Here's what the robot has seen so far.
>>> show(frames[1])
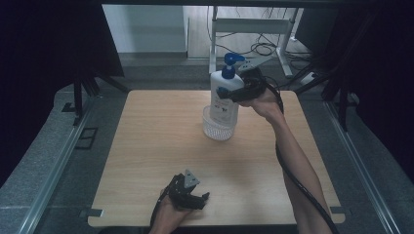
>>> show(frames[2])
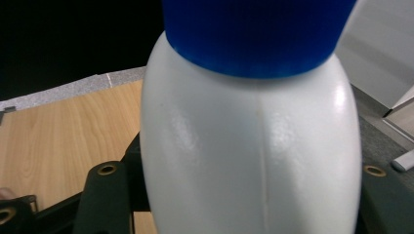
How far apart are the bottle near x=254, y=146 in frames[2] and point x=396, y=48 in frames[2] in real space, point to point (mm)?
Around 1607 millimetres.
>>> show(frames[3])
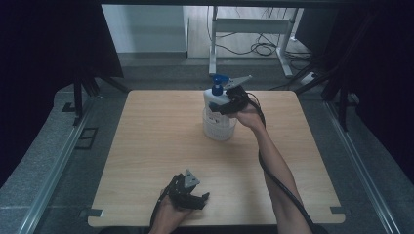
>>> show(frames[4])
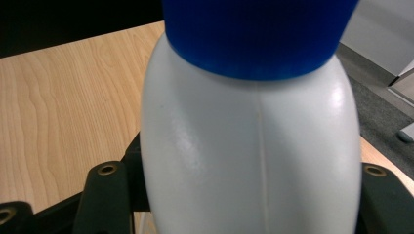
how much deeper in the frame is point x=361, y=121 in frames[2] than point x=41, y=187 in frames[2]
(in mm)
That's about 997 millimetres.
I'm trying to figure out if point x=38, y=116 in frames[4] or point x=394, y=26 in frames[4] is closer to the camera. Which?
Point x=38, y=116 in frames[4] is in front.
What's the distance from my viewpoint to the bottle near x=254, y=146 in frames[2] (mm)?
I'd estimate 56 millimetres.
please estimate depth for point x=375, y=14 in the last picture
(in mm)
The camera is 1187 millimetres from point x=375, y=14 in the last picture.
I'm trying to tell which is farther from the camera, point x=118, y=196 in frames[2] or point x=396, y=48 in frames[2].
Point x=396, y=48 in frames[2], by depth.
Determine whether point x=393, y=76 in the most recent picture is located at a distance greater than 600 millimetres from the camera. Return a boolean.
True
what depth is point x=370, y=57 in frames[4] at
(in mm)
1297 millimetres, roughly.
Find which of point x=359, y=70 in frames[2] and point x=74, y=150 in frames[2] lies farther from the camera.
It's point x=359, y=70 in frames[2].
